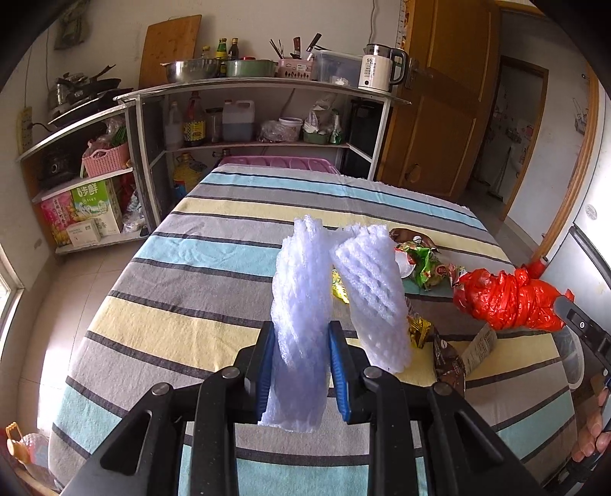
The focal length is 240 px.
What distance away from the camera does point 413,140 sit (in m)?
1.04

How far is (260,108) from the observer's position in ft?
3.43

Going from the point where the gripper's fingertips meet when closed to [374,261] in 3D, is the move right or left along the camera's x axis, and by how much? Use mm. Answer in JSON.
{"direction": "right", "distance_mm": 41}

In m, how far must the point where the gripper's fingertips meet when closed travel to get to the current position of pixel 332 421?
0.07

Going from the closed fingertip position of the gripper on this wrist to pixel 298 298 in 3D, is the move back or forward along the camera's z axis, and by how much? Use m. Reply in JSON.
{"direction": "back", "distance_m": 0.019}

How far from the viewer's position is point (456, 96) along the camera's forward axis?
850 millimetres

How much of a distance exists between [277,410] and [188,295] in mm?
147

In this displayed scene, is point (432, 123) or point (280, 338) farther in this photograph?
point (432, 123)

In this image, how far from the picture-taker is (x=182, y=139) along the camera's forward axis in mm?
913

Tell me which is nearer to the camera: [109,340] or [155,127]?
[109,340]

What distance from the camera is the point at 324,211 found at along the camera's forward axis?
13.13 inches

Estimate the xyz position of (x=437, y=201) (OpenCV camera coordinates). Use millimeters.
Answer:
(294, -142, 438)

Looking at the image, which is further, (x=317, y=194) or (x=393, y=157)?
(x=393, y=157)

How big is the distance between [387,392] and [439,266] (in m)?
0.21

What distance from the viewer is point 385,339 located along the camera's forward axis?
5.14 inches

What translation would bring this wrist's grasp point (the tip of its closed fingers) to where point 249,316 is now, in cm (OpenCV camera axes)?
(-4.4, 0.7, 6.1)

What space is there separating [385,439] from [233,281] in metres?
0.19

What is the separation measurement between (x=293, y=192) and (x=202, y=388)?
0.35 m

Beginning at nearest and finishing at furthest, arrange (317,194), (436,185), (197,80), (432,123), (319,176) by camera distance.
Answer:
(317,194) < (319,176) < (197,80) < (432,123) < (436,185)

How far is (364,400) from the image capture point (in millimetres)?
67

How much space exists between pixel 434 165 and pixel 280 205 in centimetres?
129.4

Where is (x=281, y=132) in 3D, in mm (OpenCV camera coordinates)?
(-107, -670, 1027)

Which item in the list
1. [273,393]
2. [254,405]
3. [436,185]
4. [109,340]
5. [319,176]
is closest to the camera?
[254,405]

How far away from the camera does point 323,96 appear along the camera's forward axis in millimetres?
901

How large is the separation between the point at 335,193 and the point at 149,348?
0.35 metres

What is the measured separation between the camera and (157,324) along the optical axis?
0.17 m

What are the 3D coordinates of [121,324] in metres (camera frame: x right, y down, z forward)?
(-0.163, 0.052, 0.160)
